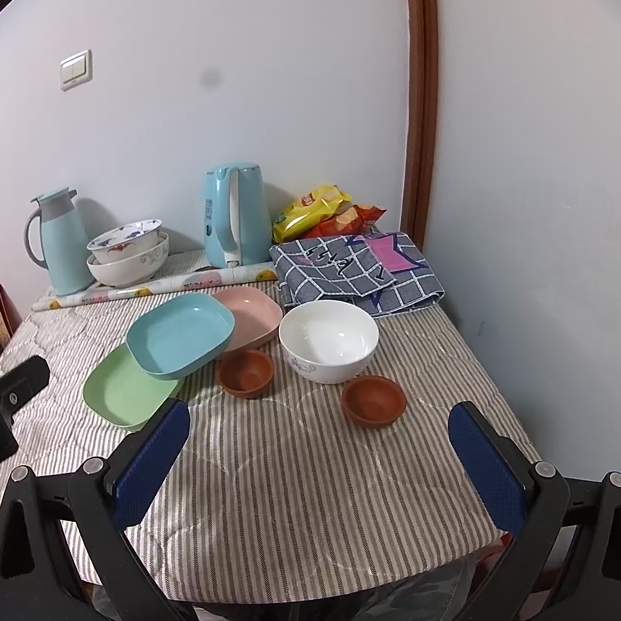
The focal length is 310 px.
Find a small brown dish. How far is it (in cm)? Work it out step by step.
Location: (245, 373)
Endpoints: (216, 367), (273, 378)
Span in pixels = sqrt((273 - 216)^2 + (378 - 367)^2) = 58 px
Real span: about 7.1 cm
Depth = focal length * real span / span in pixels = 310 * 7.1 / 58 = 37.9 cm
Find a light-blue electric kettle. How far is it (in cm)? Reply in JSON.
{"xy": [237, 236], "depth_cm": 54.0}
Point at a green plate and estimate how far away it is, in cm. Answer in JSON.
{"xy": [118, 389], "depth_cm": 34.8}
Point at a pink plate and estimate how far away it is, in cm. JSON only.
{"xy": [259, 317], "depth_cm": 47.9}
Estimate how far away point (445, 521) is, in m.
0.232
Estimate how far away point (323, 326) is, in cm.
41.5
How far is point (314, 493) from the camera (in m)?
0.264
